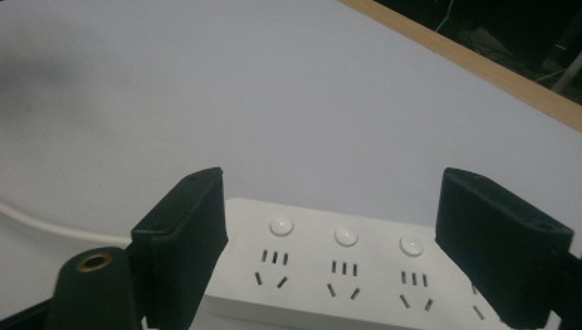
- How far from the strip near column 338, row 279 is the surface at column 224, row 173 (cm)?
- ~13.4 centimeters
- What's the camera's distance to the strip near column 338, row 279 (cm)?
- The depth is 18.7 centimeters.
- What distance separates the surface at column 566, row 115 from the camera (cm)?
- Looks like 38.5 centimeters.
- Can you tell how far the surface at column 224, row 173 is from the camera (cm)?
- Around 27.5 centimeters.
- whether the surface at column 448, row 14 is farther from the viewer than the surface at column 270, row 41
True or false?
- true
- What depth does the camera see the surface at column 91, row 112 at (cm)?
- It's about 31.3 centimeters away.
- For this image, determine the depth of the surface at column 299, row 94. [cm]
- 35.9 centimeters from the camera.
